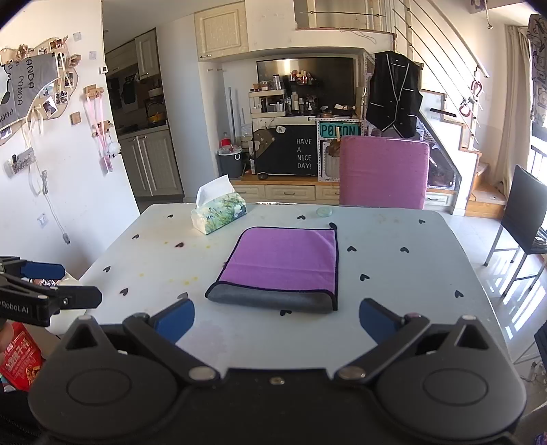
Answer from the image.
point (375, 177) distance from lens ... 1901 mm
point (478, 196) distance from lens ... 2033 mm
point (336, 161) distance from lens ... 2140 mm
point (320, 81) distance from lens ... 2125 mm
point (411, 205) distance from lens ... 1962 mm
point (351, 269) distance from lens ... 624 mm
